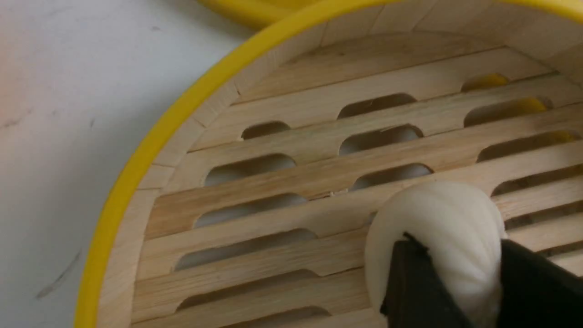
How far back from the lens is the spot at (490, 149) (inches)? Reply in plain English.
Seen from the camera, the spot at (490, 149) lies at a depth of 6.4 in.
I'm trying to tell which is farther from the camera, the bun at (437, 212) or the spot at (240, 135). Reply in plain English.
Comparing the bun at (437, 212) with the spot at (240, 135), the object at greater depth is the spot at (240, 135).
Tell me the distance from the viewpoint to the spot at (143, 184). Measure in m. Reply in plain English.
Looking through the camera, the spot at (143, 184) is about 0.133 m away.
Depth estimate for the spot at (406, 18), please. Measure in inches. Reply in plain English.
The z-distance from the camera to the spot at (406, 18) is 5.7 in.
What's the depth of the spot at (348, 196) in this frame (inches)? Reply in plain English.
The range from the camera to the spot at (348, 196) is 6.0 in.
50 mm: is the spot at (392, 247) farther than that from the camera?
yep
